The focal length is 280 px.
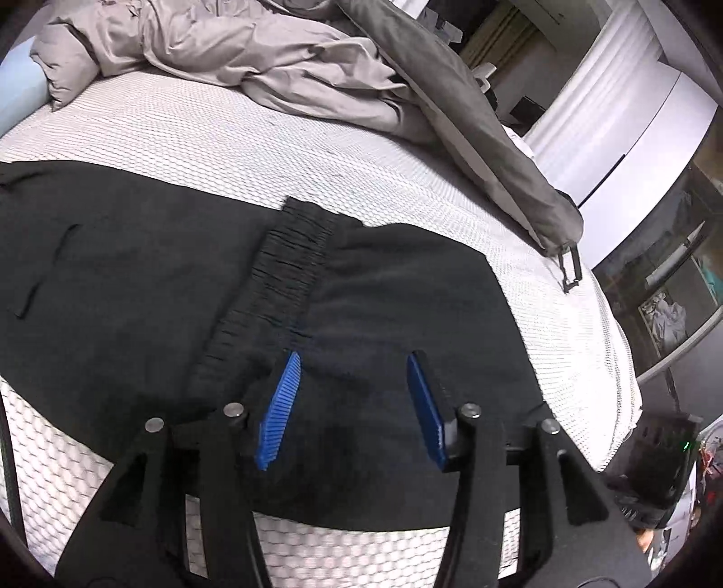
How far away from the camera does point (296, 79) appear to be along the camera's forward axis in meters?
0.43

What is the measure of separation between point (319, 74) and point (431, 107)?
250mm

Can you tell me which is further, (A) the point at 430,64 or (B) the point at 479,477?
(A) the point at 430,64

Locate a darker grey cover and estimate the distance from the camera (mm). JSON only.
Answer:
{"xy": [475, 122], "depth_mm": 457}

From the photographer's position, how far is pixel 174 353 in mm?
172

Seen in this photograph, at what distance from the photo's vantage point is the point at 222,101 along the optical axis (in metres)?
0.41

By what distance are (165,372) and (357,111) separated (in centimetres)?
58.2

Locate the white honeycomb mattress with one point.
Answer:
[316, 149]

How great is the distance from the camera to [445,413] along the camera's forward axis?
7.6 cm

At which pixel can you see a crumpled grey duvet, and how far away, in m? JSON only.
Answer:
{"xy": [280, 64], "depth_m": 0.407}

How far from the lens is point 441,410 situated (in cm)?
7.7

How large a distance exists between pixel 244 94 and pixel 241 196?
355mm

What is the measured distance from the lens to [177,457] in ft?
0.19

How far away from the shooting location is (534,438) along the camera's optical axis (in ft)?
0.21

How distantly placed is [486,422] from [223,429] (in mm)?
74

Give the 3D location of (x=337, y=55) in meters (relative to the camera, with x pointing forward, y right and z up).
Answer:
(0.423, -0.036, 0.499)

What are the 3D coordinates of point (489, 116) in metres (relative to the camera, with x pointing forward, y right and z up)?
(0.454, 0.285, 0.379)

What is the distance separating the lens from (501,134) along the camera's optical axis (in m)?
0.46

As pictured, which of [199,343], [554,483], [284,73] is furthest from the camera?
[284,73]

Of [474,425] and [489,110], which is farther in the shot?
[489,110]
